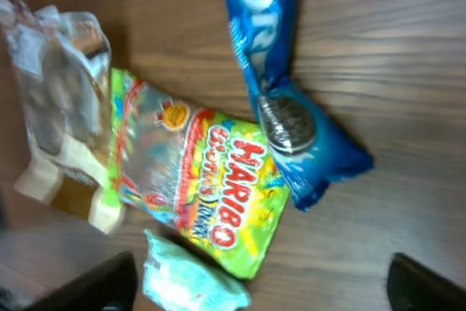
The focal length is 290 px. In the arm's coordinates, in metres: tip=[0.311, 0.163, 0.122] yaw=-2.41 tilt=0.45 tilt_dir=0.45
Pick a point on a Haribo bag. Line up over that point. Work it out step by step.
Haribo bag: pixel (200, 194)
Going straight down, the gripper lands at: (330, 171)
Offset right in the picture ≈ -0.109 m
Offset up in the picture ≈ -0.041 m
Picture right, in the arm's axes = (cos(yaw), sin(yaw)) = (cos(-2.41), sin(-2.41)) = (-0.744, -0.668)
Picture up, in the arm's axes = (-sin(yaw), cos(yaw)) = (0.668, -0.744)
Move = offset right * picture right + offset up * picture up = -0.109 * (-0.744, -0.668) + (-0.041) * (0.668, -0.744) = (0.054, 0.103) m
Target = tip + move = (0.311, 0.163) + (0.054, 0.103) = (0.365, 0.266) m
Distance to move = sqrt(0.054^2 + 0.103^2) = 0.116 m
Lined up before moving (within 0.02 m)? 0.116 >= 0.02, so no
